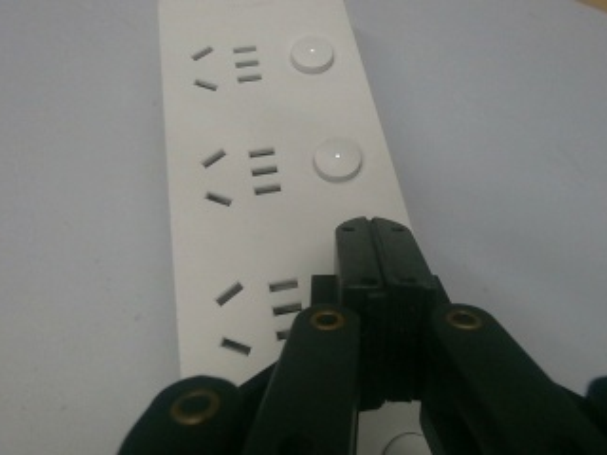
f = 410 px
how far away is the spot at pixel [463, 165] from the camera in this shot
6.2 inches
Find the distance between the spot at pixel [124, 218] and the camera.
5.9 inches
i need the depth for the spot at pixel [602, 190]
6.1 inches
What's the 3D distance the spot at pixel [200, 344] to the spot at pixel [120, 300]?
2.0 inches
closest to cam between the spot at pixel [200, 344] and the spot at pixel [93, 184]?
the spot at pixel [200, 344]
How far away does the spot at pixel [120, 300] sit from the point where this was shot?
5.4 inches
